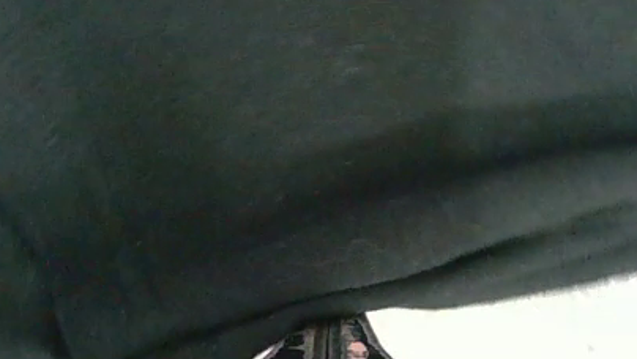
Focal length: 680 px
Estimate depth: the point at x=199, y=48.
129 mm.

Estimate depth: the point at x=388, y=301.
145 mm.

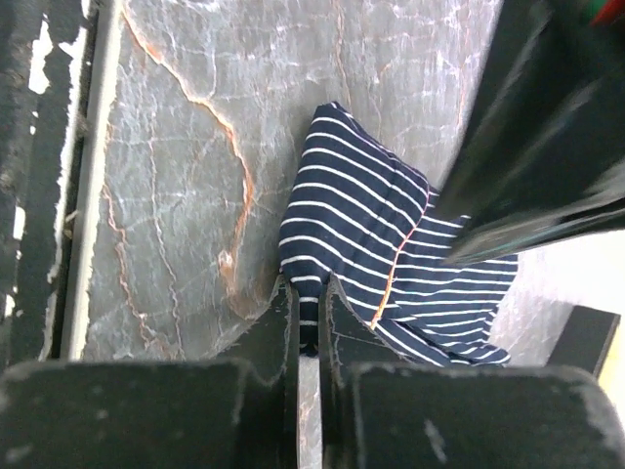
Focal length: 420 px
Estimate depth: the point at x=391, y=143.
201 mm.

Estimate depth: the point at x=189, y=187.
130 mm.

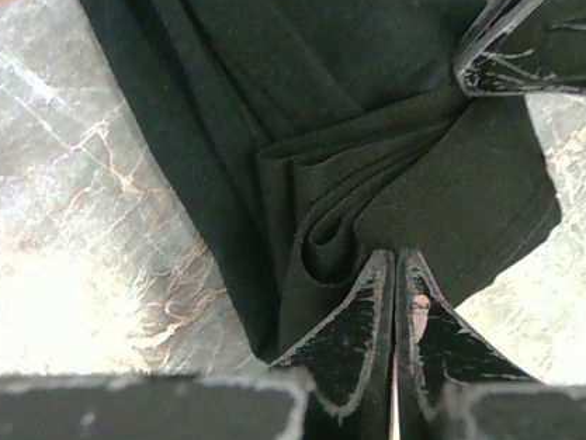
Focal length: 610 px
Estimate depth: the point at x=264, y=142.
165 mm.

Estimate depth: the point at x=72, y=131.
162 mm.

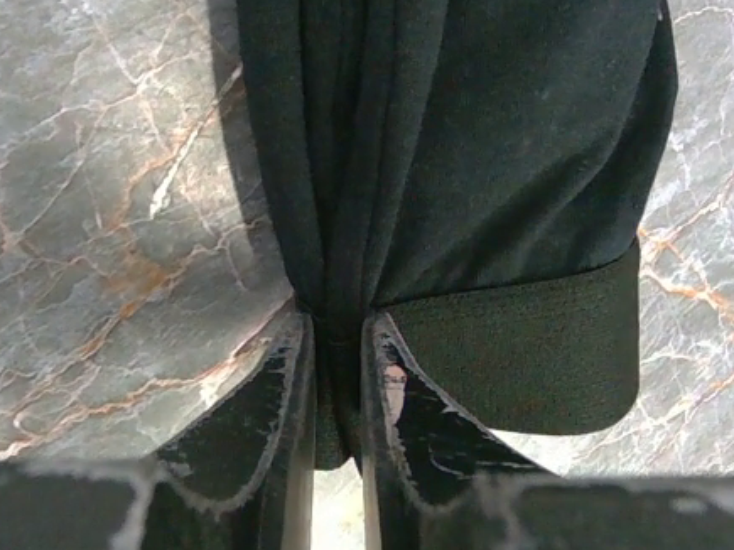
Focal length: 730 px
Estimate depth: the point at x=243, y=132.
139 mm.

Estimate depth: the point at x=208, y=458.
78 mm.

